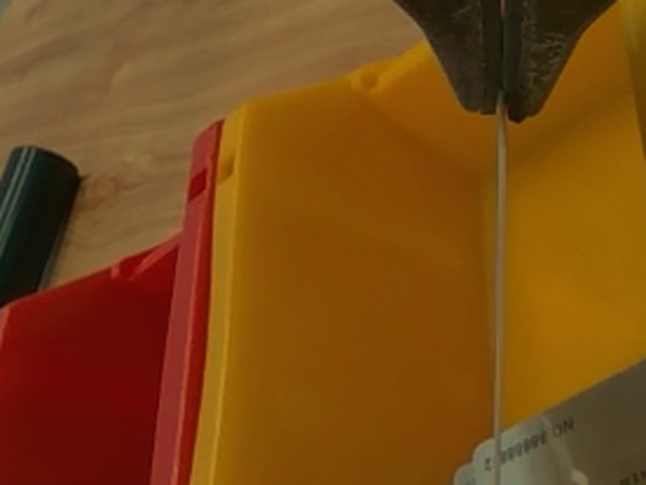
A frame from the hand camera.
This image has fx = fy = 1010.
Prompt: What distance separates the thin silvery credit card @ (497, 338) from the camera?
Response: Seen from the camera, the thin silvery credit card @ (497, 338) lies at a depth of 25.0 cm.

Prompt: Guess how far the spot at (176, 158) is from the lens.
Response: The range from the camera to the spot at (176, 158) is 47.4 cm.

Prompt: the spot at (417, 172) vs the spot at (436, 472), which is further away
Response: Given the spot at (417, 172) and the spot at (436, 472), the farther one from the lens is the spot at (417, 172).

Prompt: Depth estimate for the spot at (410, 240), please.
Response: Seen from the camera, the spot at (410, 240) lies at a depth of 25.1 cm.

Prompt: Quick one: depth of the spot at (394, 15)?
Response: The estimated depth of the spot at (394, 15) from the camera is 36.0 cm.

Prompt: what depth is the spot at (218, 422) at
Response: Along the camera's viewing axis, the spot at (218, 422) is 19.6 cm out.

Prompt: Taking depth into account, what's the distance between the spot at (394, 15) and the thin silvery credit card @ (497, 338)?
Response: A string stretched from the spot at (394, 15) to the thin silvery credit card @ (497, 338) would measure 15.3 cm.

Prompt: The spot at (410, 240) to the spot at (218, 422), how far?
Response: The 3D distance between the spot at (410, 240) and the spot at (218, 422) comes to 7.7 cm.

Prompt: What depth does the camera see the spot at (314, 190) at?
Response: The spot at (314, 190) sits 23.7 cm from the camera.

